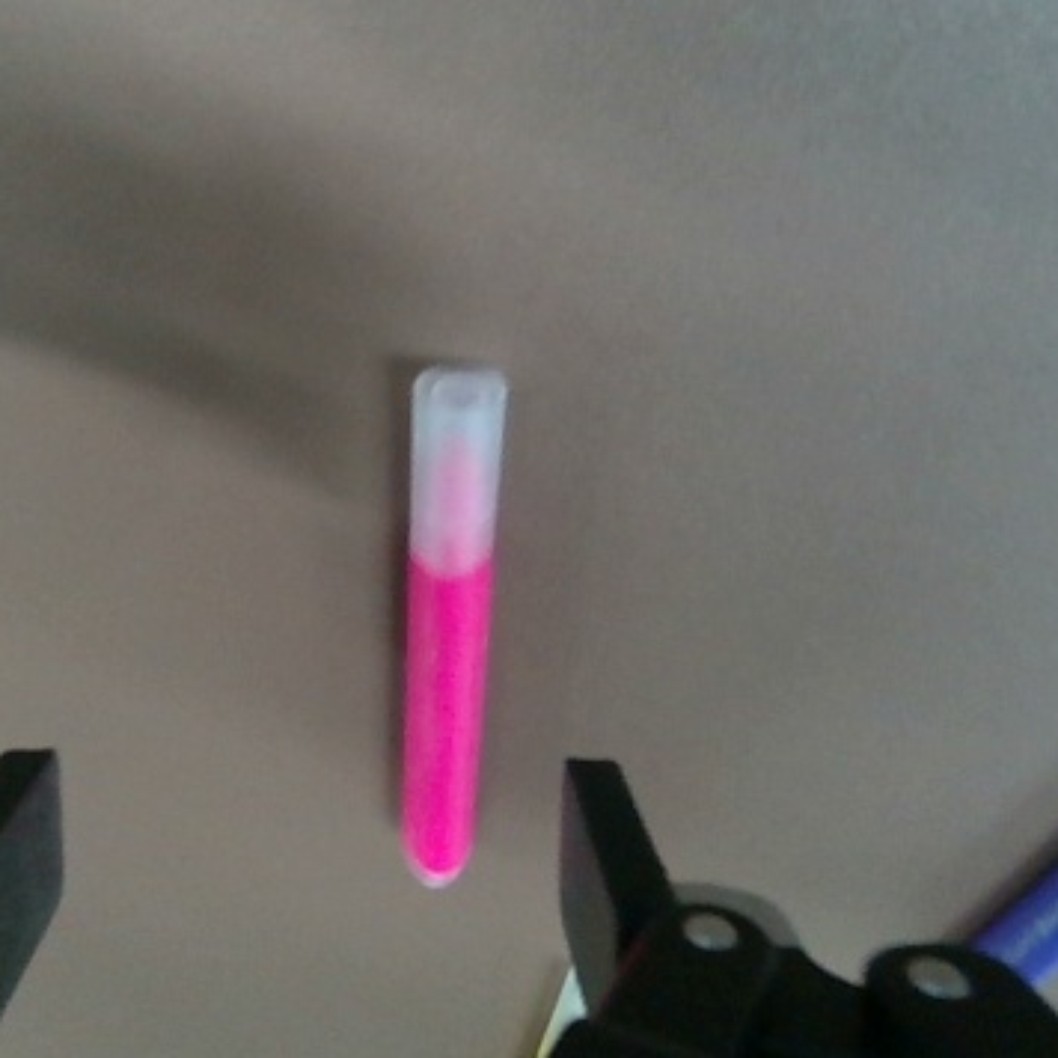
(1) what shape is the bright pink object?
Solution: long and thin, with a rounded end
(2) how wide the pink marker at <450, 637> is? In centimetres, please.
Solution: ~1.6 cm
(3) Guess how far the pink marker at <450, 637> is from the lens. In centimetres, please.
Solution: ~22.2 cm
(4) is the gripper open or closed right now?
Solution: it's open
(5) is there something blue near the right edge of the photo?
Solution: yes, there is
